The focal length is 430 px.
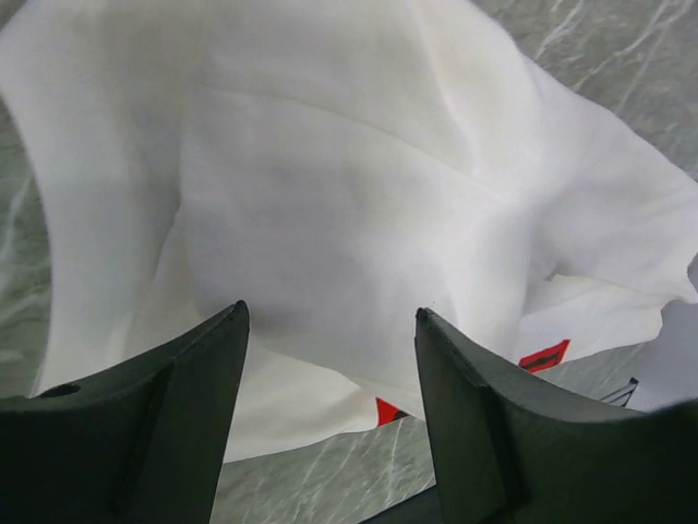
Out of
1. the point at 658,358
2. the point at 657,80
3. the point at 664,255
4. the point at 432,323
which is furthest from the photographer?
the point at 658,358

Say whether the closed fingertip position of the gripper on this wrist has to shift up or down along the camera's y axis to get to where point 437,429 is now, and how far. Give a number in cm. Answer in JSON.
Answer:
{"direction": "down", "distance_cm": 2.6}

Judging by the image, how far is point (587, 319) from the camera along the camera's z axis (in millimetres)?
427

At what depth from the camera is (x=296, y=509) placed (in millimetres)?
293

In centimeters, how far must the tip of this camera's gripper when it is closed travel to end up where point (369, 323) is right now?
7.8

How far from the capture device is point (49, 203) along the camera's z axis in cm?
13.4

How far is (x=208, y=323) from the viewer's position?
124 mm

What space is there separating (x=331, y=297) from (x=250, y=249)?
0.049 meters

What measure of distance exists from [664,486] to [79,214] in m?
0.160

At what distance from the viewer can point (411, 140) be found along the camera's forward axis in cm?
20.0

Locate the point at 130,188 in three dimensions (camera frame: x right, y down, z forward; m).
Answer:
(-0.075, -0.026, 0.146)

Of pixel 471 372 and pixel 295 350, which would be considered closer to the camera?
pixel 471 372

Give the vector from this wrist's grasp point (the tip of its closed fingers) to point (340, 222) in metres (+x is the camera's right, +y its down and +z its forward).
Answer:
(0.003, -0.037, 0.046)

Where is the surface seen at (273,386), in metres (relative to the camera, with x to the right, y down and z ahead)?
(-0.039, 0.065, 0.226)

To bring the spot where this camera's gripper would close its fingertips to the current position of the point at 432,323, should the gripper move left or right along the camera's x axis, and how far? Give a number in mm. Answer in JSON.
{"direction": "right", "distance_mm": 31}

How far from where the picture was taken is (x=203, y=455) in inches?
4.19

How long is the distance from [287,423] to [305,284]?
0.287 feet

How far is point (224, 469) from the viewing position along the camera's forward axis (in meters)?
0.235

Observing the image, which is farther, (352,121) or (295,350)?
(295,350)

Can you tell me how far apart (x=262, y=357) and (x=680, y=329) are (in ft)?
2.209

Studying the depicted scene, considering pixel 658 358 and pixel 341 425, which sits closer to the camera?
pixel 341 425

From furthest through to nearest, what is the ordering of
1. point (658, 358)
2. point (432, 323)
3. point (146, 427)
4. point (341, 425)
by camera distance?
point (658, 358) → point (341, 425) → point (432, 323) → point (146, 427)

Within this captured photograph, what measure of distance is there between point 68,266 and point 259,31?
10.4 centimetres

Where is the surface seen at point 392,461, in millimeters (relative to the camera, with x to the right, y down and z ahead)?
(35, 156, 338)

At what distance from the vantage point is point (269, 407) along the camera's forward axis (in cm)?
23.1

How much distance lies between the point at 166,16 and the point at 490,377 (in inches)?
5.44

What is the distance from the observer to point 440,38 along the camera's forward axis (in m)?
0.185
